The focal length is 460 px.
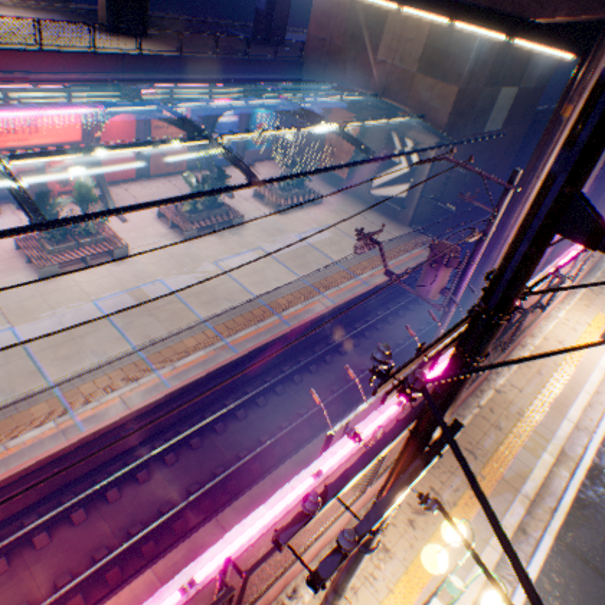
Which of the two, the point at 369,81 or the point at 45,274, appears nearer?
the point at 45,274

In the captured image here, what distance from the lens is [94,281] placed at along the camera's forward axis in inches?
787

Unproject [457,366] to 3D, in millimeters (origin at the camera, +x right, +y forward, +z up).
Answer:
(1101, 3286, -445)

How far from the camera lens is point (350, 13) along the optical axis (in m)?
28.3

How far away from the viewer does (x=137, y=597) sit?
11507 mm

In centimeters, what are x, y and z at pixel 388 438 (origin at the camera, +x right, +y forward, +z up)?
(67, 363, -104)

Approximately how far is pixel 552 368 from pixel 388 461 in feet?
22.5

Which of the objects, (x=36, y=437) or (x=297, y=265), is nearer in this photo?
(x=36, y=437)

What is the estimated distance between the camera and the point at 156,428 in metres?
16.4

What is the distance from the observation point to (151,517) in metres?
14.2

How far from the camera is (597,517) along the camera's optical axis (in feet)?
28.7

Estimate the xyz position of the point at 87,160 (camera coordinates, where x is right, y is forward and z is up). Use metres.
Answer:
(-11.83, 25.12, 7.87)

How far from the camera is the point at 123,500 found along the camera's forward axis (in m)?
14.4

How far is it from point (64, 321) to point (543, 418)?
1641cm

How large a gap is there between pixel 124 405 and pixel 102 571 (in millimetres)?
4673

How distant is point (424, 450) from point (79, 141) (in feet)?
84.3

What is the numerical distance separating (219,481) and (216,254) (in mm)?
11815

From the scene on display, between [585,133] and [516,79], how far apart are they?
3426cm

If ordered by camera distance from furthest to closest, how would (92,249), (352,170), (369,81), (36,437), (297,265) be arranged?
1. (352,170)
2. (369,81)
3. (297,265)
4. (92,249)
5. (36,437)

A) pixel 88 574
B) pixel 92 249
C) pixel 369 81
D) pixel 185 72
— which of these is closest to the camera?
pixel 88 574

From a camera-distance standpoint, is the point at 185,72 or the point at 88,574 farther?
the point at 185,72

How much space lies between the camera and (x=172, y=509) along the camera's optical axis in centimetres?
1431

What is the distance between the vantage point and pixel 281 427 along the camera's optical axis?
1760cm
